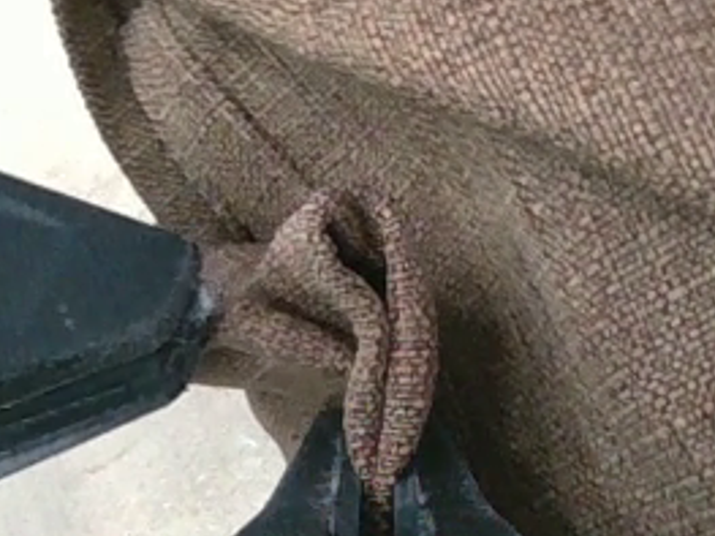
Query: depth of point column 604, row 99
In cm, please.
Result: around 10.3 cm
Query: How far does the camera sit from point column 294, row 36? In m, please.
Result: around 0.121 m
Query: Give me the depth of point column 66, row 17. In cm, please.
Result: around 15.1 cm
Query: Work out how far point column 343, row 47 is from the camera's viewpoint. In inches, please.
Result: around 4.6 in
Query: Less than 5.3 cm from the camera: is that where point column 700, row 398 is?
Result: no
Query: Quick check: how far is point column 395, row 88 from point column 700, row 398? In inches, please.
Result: around 1.6 in
